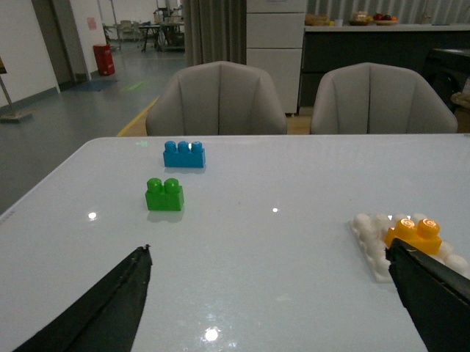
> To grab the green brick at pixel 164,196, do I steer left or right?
Left.
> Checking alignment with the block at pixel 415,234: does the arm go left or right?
Right.
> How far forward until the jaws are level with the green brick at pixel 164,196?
366 mm.
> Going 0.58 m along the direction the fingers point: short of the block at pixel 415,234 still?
No.
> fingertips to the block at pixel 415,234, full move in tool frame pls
241 mm right, 197 mm down and 233 mm forward.
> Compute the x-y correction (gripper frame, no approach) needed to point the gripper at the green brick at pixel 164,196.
135 mm left and 220 mm down.
